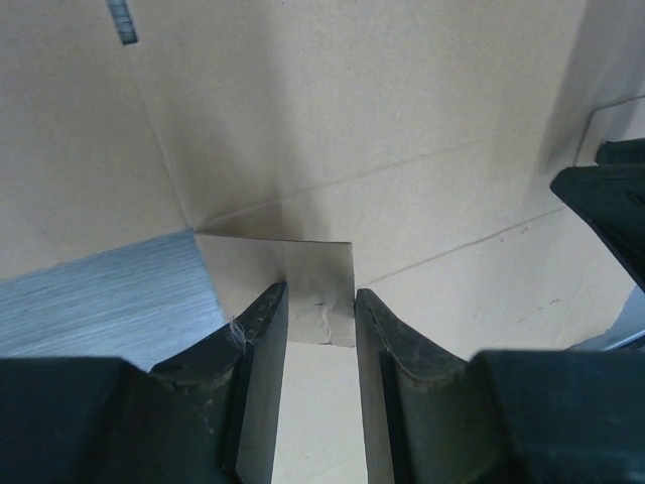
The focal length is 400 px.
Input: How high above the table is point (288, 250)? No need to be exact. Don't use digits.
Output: Eighteen millimetres.
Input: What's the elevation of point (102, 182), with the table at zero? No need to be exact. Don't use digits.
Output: Zero millimetres.
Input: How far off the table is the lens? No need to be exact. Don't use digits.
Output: One hundred twenty-seven millimetres.
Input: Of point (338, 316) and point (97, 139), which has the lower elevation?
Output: Point (97, 139).
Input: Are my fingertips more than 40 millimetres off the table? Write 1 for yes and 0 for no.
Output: 0.
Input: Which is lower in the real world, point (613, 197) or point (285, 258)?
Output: Point (285, 258).
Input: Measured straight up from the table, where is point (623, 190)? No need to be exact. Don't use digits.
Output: Forty-three millimetres.
